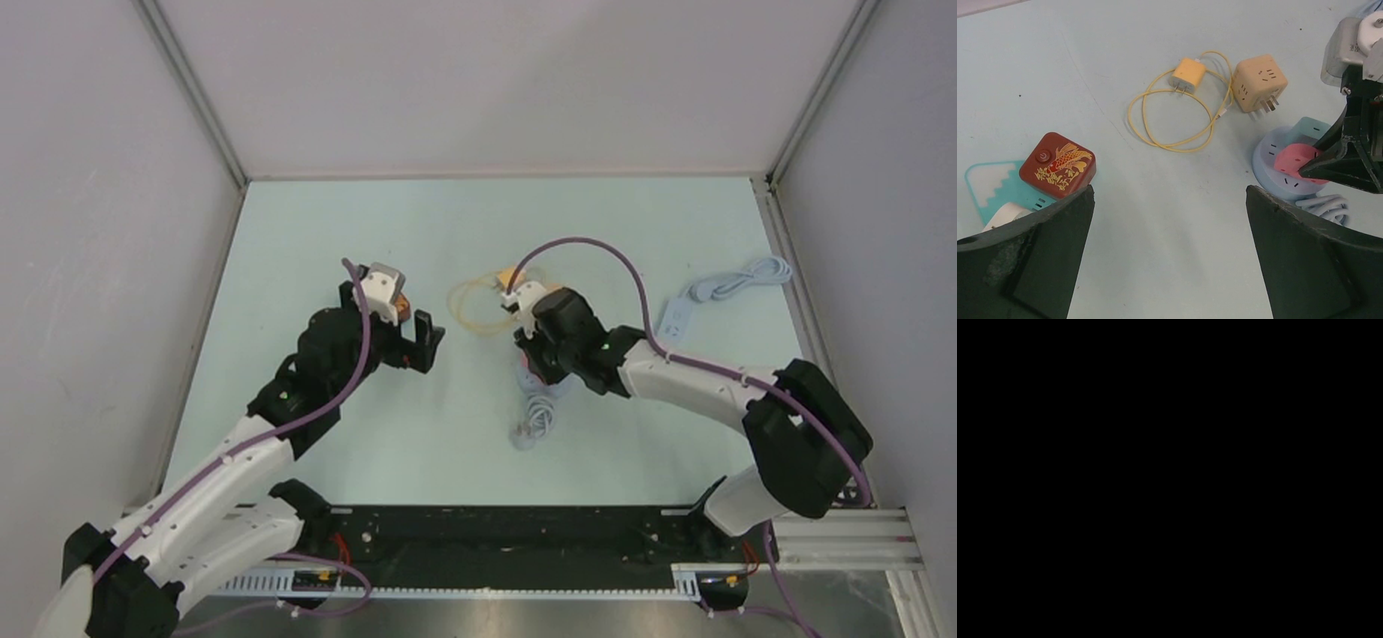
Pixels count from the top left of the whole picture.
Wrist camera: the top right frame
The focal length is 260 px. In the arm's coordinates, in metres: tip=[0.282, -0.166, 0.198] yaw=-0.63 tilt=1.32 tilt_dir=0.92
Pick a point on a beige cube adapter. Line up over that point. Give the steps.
Beige cube adapter: pixel (1260, 82)
Going straight down, the gripper lands at: (1161, 240)
Error right in the image: about 0.132 m
Error up in the image: about 0.199 m
Image right, in the arm's axes = (cos(yaw), sin(yaw)) = (cos(-0.63), sin(-0.63)) = (0.808, -0.589)
Image up, in the arm's axes = (-sin(yaw), cos(yaw)) = (0.589, 0.808)
Move = error right * image right + error up * image up = 0.132 * (0.808, -0.589) + 0.199 * (0.589, 0.808) = (0.224, 0.083) m
Goal = tip + move = (0.282, -0.166) + (0.224, 0.083) = (0.506, -0.083) m
Distance to move = sqrt(0.224^2 + 0.083^2) = 0.239 m
Lined up before moving (within 0.02 m)? 0.239 >= 0.02, so no
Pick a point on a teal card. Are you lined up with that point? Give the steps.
Teal card: pixel (987, 187)
Going straight down, the gripper lands at: (1161, 240)
Error right in the image: about -0.223 m
Error up in the image: about 0.064 m
Image right, in the arm's axes = (cos(yaw), sin(yaw)) = (cos(-0.63), sin(-0.63)) = (0.808, -0.589)
Image up, in the arm's axes = (-sin(yaw), cos(yaw)) = (0.589, 0.808)
Move = error right * image right + error up * image up = -0.223 * (0.808, -0.589) + 0.064 * (0.589, 0.808) = (-0.142, 0.183) m
Goal = tip + move = (0.282, -0.166) + (-0.142, 0.183) = (0.140, 0.017) m
Distance to move = sqrt((-0.142)^2 + 0.183^2) = 0.232 m
Lined up (within 0.02 m)? 0.232 >= 0.02, so no
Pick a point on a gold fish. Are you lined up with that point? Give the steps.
Gold fish: pixel (1058, 164)
Going straight down, the gripper lands at: (1161, 240)
Error right in the image: about -0.103 m
Error up in the image: about 0.058 m
Image right, in the arm's axes = (cos(yaw), sin(yaw)) = (cos(-0.63), sin(-0.63)) = (0.808, -0.589)
Image up, in the arm's axes = (-sin(yaw), cos(yaw)) = (0.589, 0.808)
Move = error right * image right + error up * image up = -0.103 * (0.808, -0.589) + 0.058 * (0.589, 0.808) = (-0.049, 0.108) m
Goal = tip + move = (0.282, -0.166) + (-0.049, 0.108) = (0.233, -0.058) m
Distance to move = sqrt((-0.049)^2 + 0.108^2) = 0.119 m
Lined up (within 0.02 m)? 0.119 >= 0.02, so no
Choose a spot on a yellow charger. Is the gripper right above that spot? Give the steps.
Yellow charger: pixel (1188, 72)
Going straight down, the gripper lands at: (1161, 240)
Error right in the image: about 0.038 m
Error up in the image: about 0.238 m
Image right, in the arm's axes = (cos(yaw), sin(yaw)) = (cos(-0.63), sin(-0.63)) = (0.808, -0.589)
Image up, in the arm's axes = (-sin(yaw), cos(yaw)) = (0.589, 0.808)
Move = error right * image right + error up * image up = 0.038 * (0.808, -0.589) + 0.238 * (0.589, 0.808) = (0.171, 0.170) m
Goal = tip + move = (0.282, -0.166) + (0.171, 0.170) = (0.453, 0.004) m
Distance to move = sqrt(0.171^2 + 0.170^2) = 0.241 m
Lined up (within 0.02 m)? 0.241 >= 0.02, so no
